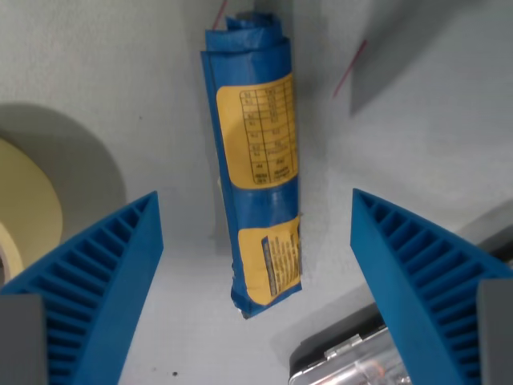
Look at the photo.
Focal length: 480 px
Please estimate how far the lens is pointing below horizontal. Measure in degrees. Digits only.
64
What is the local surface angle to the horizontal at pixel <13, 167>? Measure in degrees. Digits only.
89
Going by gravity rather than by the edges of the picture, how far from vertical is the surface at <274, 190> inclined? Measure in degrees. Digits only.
78
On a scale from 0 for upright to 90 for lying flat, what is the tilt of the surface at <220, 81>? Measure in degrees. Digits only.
57
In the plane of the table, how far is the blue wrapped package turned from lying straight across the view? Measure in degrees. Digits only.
85
